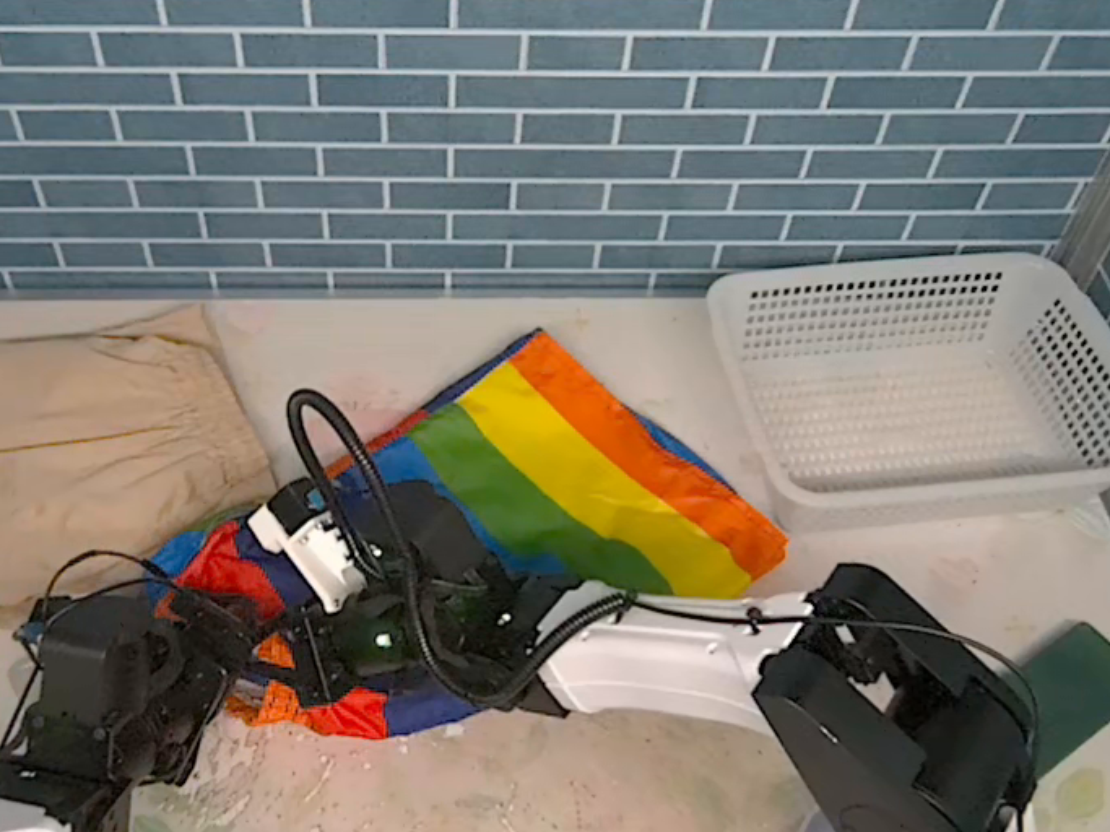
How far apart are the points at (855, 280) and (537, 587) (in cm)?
55.5
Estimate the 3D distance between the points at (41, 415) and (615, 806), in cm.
60.9
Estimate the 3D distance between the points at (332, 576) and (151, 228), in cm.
53.3
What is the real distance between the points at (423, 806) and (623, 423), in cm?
40.6
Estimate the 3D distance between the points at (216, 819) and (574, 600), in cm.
36.2
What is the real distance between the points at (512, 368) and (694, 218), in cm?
24.7
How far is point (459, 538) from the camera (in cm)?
74.0
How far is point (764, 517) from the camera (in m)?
1.04
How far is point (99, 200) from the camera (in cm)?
119.3
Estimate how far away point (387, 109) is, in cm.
110.4
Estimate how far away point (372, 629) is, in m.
0.80
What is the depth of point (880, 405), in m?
1.16
